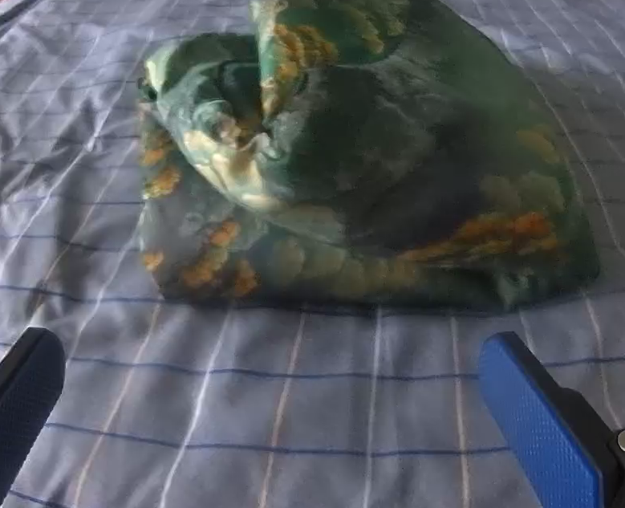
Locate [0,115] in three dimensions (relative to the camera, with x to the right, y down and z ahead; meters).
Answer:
(-0.396, -0.168, 0.523)

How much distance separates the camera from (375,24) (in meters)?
0.311

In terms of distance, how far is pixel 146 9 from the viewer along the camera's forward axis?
2.390 ft

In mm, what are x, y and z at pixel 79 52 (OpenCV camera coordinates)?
(-342, -292, 632)

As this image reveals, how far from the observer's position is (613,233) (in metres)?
0.360

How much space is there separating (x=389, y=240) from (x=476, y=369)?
0.107 meters

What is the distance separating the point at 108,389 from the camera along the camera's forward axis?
29.1cm

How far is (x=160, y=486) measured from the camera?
0.793ft

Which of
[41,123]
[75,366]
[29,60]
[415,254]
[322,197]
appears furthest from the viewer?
[29,60]

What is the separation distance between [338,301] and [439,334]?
0.069 meters

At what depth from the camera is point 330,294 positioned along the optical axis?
1.037ft

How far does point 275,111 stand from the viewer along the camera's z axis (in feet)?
0.948

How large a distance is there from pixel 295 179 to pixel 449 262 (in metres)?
0.108

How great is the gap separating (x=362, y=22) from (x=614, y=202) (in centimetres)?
27.4

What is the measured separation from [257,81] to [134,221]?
0.161 meters

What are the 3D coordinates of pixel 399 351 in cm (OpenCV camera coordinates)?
(5.5, 6.2, 30.4)

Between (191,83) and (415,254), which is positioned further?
(191,83)

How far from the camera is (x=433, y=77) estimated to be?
28.8cm

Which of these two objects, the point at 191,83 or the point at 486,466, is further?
the point at 191,83

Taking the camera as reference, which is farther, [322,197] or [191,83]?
[191,83]

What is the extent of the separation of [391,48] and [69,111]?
414 millimetres

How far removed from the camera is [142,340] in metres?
0.318

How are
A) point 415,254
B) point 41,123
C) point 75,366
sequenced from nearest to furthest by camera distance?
point 415,254 → point 75,366 → point 41,123
